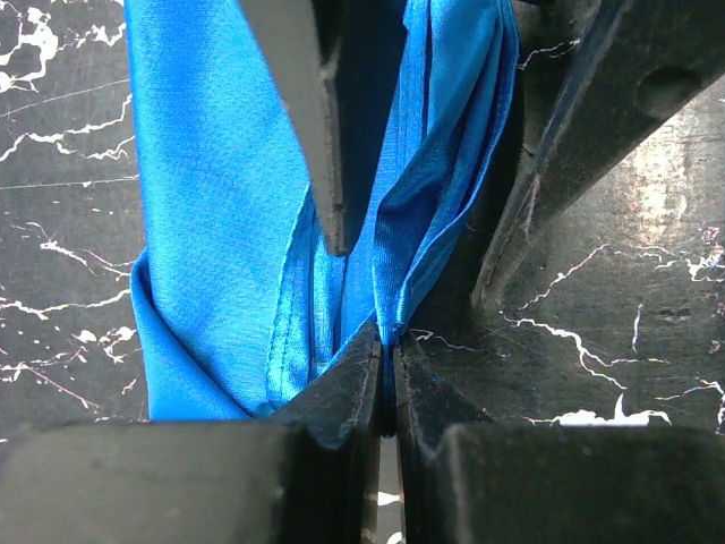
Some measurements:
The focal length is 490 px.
Depth reading at the surface at <406, 109>? (Unit: m) Answer: It's 0.166 m away.
I want to know how far the surface at <532, 222> is from the surface at <421, 232>. (Unit: m) Answer: 0.047 m
Find the depth of the surface at <532, 222>. (Unit: m) Answer: Roughly 0.104 m.
